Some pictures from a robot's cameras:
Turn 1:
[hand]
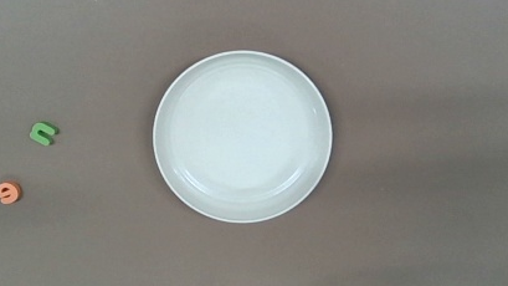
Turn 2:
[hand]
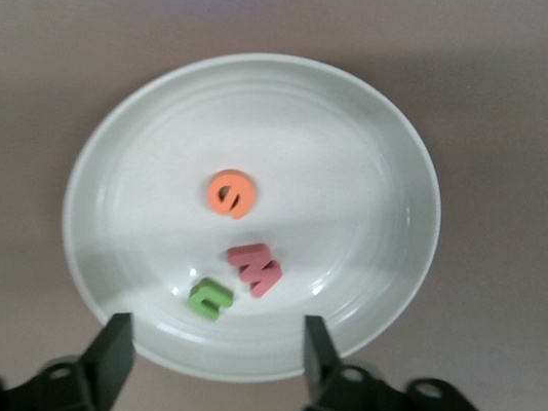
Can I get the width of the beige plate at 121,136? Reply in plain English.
Approximately 0.195 metres.
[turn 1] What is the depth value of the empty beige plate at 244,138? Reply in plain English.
Depth: 0.553 metres.
